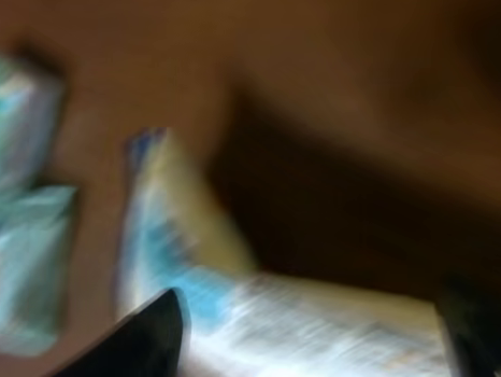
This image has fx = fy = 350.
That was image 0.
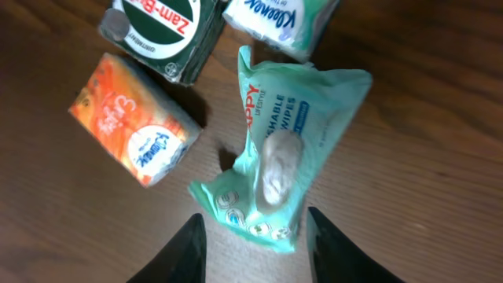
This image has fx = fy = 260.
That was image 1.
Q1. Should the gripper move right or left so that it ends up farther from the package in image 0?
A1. Right.

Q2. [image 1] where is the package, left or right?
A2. Left.

